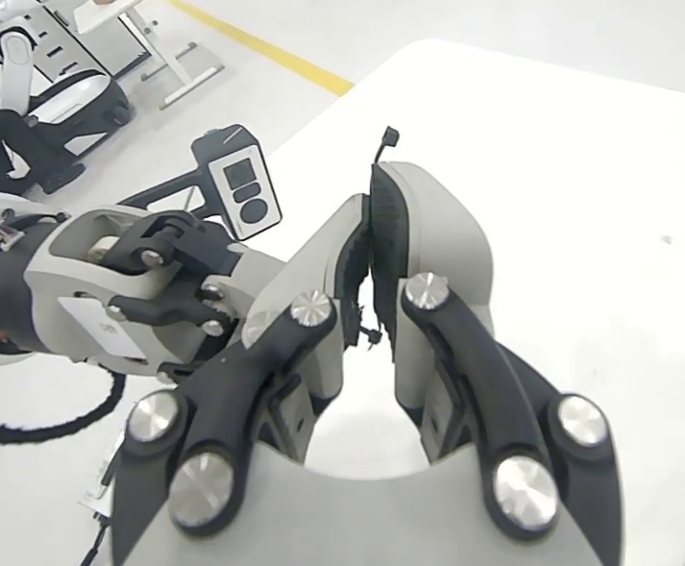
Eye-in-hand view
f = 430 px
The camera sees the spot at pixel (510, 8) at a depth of 1732 mm.
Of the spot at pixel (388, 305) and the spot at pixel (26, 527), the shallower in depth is the spot at pixel (388, 305).
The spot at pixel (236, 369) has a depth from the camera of 82 mm.
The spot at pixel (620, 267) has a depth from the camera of 365 mm.
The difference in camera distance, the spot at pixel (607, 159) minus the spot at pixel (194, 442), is 344 mm.
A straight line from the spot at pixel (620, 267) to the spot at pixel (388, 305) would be 343 mm long.
